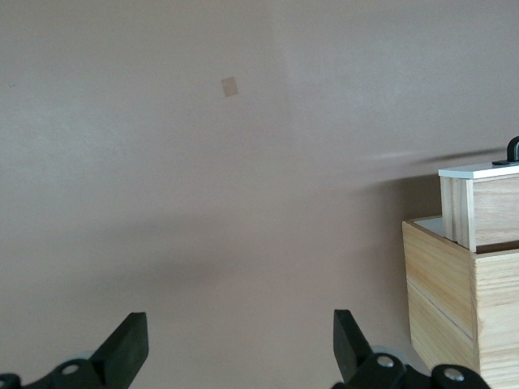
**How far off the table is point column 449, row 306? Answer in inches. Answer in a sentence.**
It's 5.6 inches up.

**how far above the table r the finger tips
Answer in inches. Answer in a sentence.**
The tips are 16.0 inches up.

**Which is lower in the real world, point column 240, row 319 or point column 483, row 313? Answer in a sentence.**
It's point column 240, row 319.

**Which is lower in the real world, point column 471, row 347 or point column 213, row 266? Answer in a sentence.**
Point column 213, row 266 is lower.

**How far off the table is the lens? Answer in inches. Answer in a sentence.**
The camera is at 22.0 inches.

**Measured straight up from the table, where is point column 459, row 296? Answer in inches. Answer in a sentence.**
Its height is 6.5 inches.

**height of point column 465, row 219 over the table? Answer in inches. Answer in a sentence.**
It's 6.4 inches up.

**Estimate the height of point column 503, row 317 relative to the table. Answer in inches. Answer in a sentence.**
Its height is 8.1 inches.

